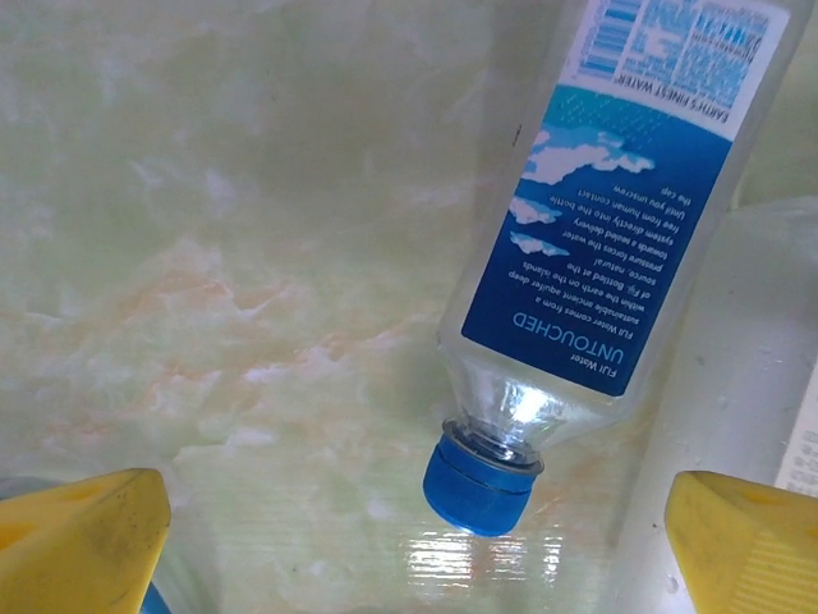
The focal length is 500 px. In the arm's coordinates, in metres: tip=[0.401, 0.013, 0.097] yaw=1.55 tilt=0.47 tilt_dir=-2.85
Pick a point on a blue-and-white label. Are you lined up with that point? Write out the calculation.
Blue-and-white label: pixel (660, 79)
Spot straight below the gripper: (452, 378)
Offset right in the image ≈ 0.049 m
Offset up in the image ≈ 0.078 m
Image right, in the arm's axes = (cos(yaw), sin(yaw)) = (cos(1.55), sin(1.55)) = (0.021, 1.000)
Image up, in the arm's axes = (-sin(yaw), cos(yaw)) = (-1.000, 0.021)
Move = offset right · image right + offset up · image up = 0.049 · (0.021, 1.000) + 0.078 · (-1.000, 0.021) = (-0.077, 0.051) m
Goal = tip + move = (0.401, 0.013) + (-0.077, 0.051) = (0.324, 0.064) m
Distance to move = √((-0.077)² + 0.051²) = 0.092 m
Lined up (within 0.02 m)? 0.092 ≥ 0.02, so no
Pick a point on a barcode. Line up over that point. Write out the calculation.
Barcode: pixel (615, 28)
Spot straight below the gripper: (452, 378)
Offset right in the image ≈ 0.040 m
Offset up in the image ≈ 0.089 m
Image right, in the arm's axes = (cos(yaw), sin(yaw)) = (cos(1.55), sin(1.55)) = (0.021, 1.000)
Image up, in the arm's axes = (-sin(yaw), cos(yaw)) = (-1.000, 0.021)
Move = offset right · image right + offset up · image up = 0.040 · (0.021, 1.000) + 0.089 · (-1.000, 0.021) = (-0.088, 0.042) m
Goal = tip + move = (0.401, 0.013) + (-0.088, 0.042) = (0.313, 0.055) m
Distance to move = √((-0.088)² + 0.042²) = 0.098 m
Lined up already (within 0.02 m)? 0.098 ≥ 0.02, so no
